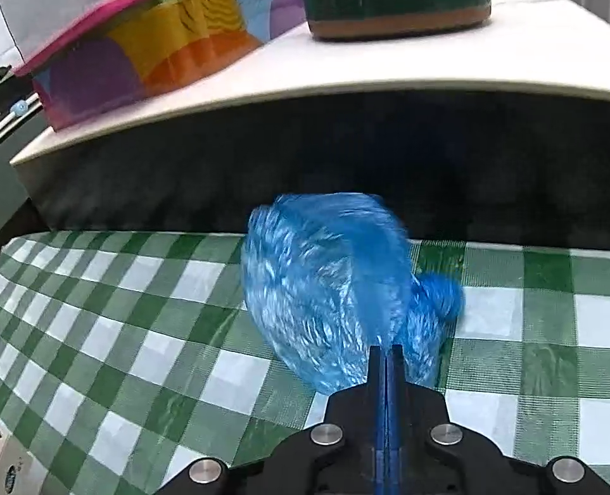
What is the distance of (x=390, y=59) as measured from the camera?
0.188 m

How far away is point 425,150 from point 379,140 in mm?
24

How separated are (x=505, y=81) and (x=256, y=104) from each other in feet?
0.411

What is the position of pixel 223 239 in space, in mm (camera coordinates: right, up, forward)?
(-57, 6, 270)

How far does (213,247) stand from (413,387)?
0.199 m

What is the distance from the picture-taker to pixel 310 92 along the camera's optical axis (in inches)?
7.21

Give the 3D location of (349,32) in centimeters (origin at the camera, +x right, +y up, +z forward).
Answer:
(2.3, 14.4, 23.1)

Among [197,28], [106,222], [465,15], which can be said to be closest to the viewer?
[465,15]

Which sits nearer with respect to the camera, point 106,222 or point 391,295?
point 391,295

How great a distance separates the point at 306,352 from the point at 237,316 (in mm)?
84

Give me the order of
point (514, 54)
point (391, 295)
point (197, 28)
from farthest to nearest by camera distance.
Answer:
point (197, 28)
point (514, 54)
point (391, 295)

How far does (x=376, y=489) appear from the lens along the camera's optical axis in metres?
0.065

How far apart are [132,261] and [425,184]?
22.6cm

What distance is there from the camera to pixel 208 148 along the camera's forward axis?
23.1 cm

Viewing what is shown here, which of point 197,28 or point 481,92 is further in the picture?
point 197,28

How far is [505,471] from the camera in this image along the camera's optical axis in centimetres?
5.8

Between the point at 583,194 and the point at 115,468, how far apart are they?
0.285 metres

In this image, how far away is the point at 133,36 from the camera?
0.231 meters

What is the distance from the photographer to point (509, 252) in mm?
190

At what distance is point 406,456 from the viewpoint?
0.236 ft

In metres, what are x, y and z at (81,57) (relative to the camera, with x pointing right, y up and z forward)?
(-0.194, 0.154, 0.257)

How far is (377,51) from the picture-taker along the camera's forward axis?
0.677 feet
